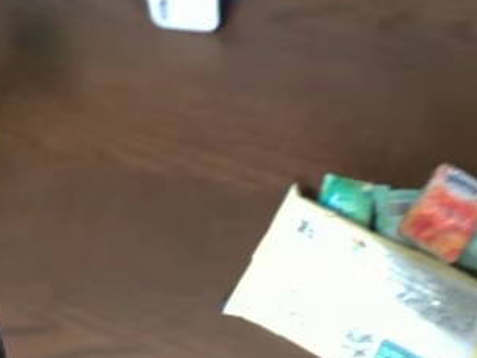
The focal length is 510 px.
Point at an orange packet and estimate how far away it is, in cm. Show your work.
Pixel: (443, 221)
Opposite edges: (425, 247), (470, 176)
Apparent size = √((470 - 425)² + (247 - 176)²) = 84 px
True size ≈ 7.4 cm
Depth = focal length × true size / apparent size = 510 × 7.4 / 84 = 44.9 cm
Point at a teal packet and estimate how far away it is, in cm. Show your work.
Pixel: (344, 194)
Opposite edges: (321, 193), (373, 206)
Apparent size = √((373 - 321)² + (206 - 193)²) = 54 px
True size ≈ 5.0 cm
Depth = focal length × true size / apparent size = 510 × 5.0 / 54 = 47.2 cm
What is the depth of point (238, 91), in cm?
60.3
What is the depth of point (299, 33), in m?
0.641
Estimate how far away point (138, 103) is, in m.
0.604
